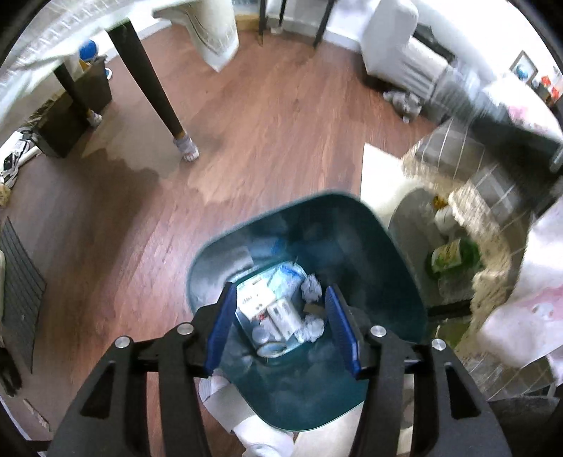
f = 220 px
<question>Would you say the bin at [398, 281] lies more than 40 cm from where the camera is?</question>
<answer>No.</answer>
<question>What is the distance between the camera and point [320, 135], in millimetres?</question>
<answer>667</answer>
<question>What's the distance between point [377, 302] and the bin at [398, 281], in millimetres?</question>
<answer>70</answer>
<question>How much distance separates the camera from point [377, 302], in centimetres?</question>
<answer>29.8</answer>
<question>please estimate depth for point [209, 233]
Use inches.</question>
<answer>19.4</answer>
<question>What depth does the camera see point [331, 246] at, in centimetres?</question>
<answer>35.8</answer>
